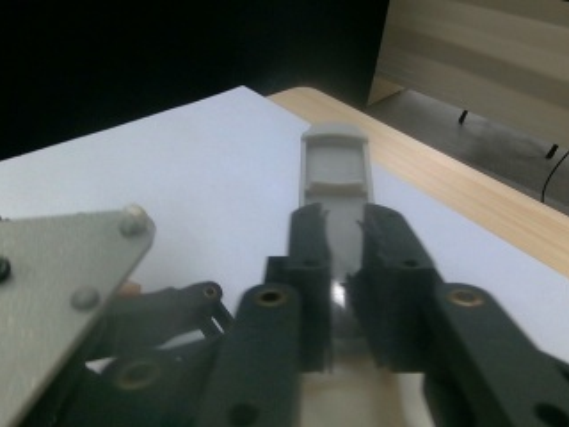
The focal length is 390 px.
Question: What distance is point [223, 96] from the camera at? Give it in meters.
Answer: Roughly 0.46 m.

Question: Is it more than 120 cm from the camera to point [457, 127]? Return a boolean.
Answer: True

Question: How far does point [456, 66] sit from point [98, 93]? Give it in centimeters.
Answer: Roughly 114 cm.

